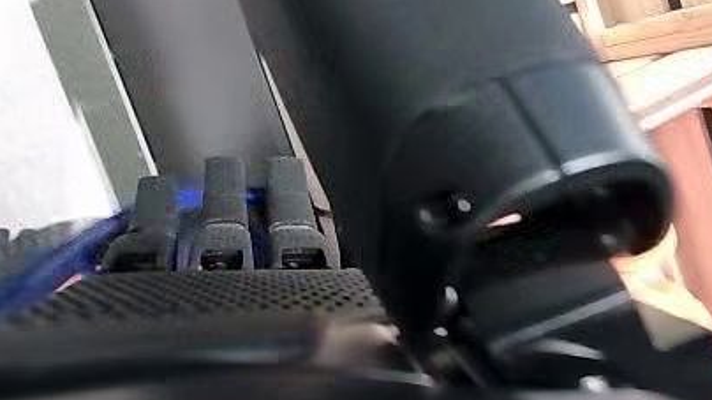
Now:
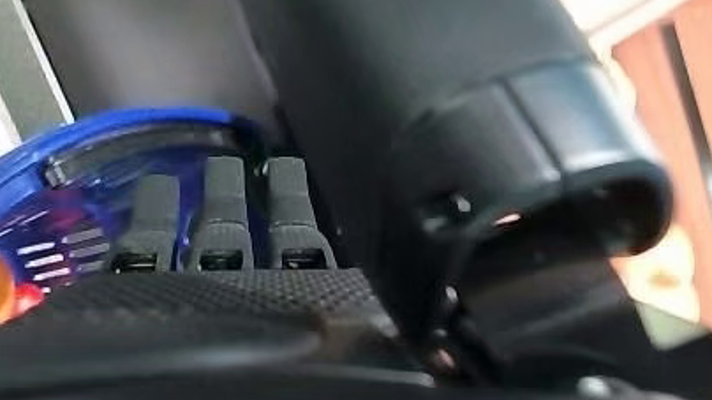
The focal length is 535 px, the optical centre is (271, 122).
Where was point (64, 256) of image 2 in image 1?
hidden
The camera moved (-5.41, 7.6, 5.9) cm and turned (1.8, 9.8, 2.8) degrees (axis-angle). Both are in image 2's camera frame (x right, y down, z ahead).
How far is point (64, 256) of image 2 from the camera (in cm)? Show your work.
Same point in image 1: hidden, so can't triangulate
Depth ≈ 45.0 cm
